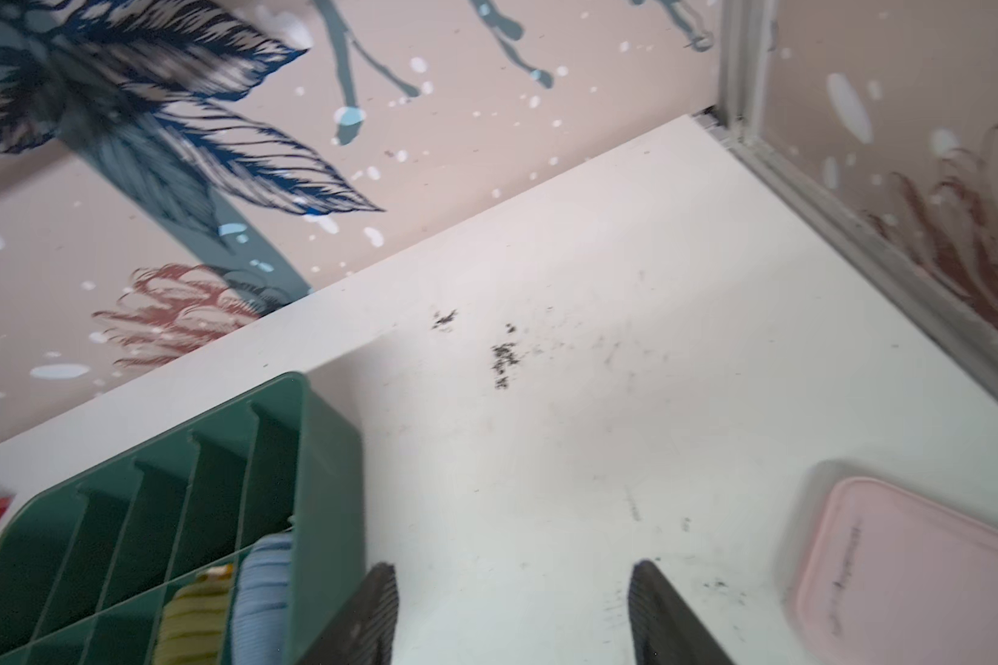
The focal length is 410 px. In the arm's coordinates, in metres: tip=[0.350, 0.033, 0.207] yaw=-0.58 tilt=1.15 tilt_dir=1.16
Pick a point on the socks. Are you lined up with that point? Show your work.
Socks: pixel (191, 639)
Going straight down, the gripper lands at: (624, 640)
Gap right in the image ≈ -0.252 m
Gap up in the image ≈ 0.003 m
Image right, in the arm's axes = (cos(yaw), sin(yaw)) = (cos(-0.58), sin(-0.58)) = (0.836, -0.548)
Image up, in the arm's axes = (-sin(yaw), cos(yaw)) = (0.548, 0.836)
Move = gap right × image right + gap up × image up = -0.252 × (0.836, -0.548) + 0.003 × (0.548, 0.836) = (-0.209, 0.141) m
Goal = tip + move = (0.350, 0.033) + (-0.209, 0.141) = (0.141, 0.174) m
Length of the move = √((-0.209)² + 0.141²) = 0.252 m
Lined up (within 0.02 m)? 0.252 ≥ 0.02, so no
